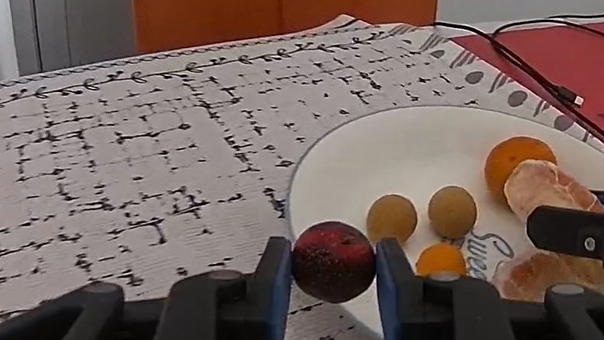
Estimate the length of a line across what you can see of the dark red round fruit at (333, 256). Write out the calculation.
Actual size ≈ 2.1 cm
Opposite edges: (333, 221), (333, 302)
Size in the image = 302 − 221 = 81 px
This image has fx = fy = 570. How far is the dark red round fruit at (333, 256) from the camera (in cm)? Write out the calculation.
Distance = focal length × actual size ÷ size in the image = 570 × 2.1 ÷ 81 = 14.8 cm
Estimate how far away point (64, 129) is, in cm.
34.0
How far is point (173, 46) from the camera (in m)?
0.62
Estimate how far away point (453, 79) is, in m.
0.46
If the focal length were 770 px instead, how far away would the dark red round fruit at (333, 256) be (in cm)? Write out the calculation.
Distance = focal length × actual size ÷ size in the image = 770 × 2.1 ÷ 81 = 20.0 cm
